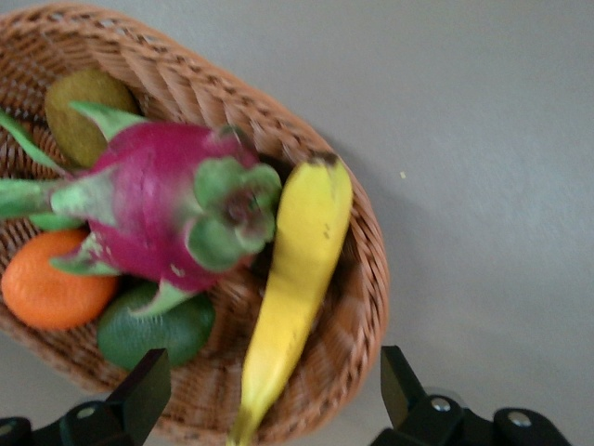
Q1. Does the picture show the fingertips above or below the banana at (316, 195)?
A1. below

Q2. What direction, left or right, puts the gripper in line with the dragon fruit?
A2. left

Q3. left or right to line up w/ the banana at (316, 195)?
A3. right

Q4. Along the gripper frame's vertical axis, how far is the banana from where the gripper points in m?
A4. up 0.072

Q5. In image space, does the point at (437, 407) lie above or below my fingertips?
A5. below

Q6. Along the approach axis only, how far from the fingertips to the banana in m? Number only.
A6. 0.012

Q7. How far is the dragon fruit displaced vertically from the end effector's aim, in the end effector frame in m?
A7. up 0.071

